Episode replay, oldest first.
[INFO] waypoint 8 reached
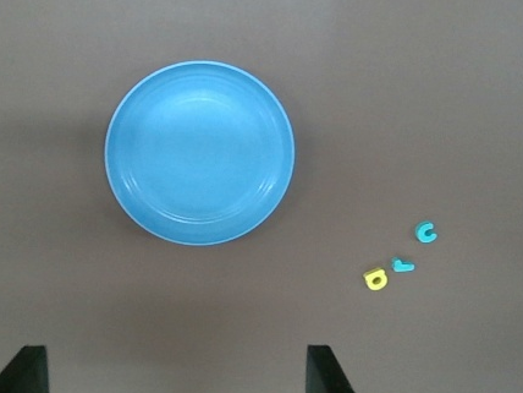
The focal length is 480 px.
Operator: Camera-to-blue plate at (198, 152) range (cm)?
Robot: Around 51.5 cm.
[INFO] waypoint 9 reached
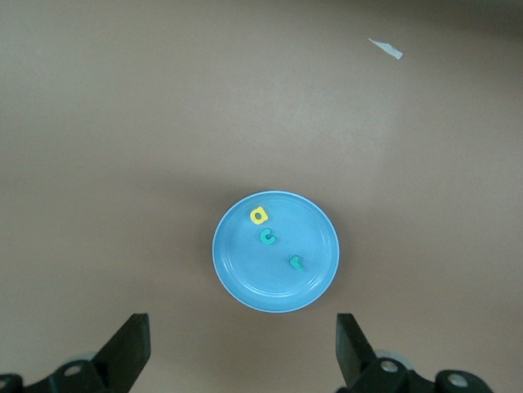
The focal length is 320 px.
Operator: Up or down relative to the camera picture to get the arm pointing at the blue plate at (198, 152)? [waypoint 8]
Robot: Up, toward the blue plate at (198, 152).
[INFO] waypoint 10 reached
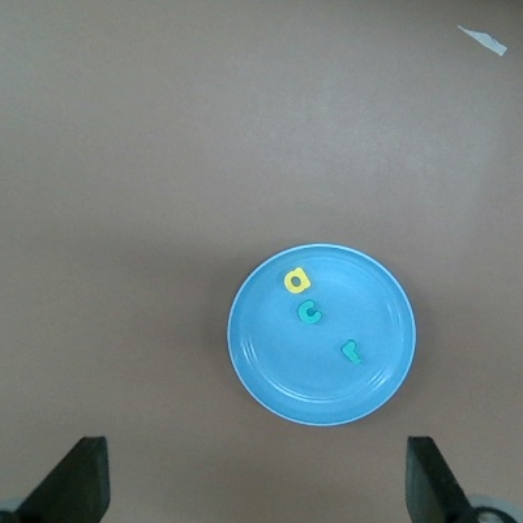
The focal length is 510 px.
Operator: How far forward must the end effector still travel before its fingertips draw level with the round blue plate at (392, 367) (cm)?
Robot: Something like 37.4 cm.
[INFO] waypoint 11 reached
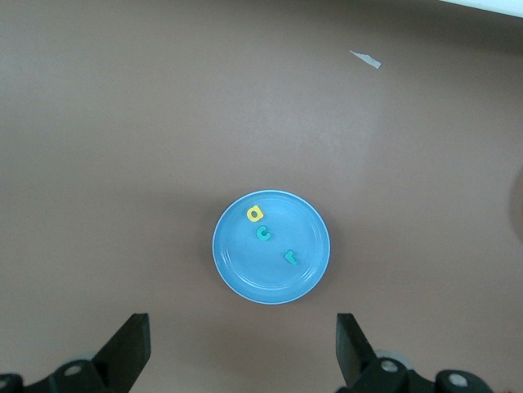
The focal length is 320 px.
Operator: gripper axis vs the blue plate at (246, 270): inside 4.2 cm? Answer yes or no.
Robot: no
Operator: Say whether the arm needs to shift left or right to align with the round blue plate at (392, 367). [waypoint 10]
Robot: Right for the round blue plate at (392, 367).
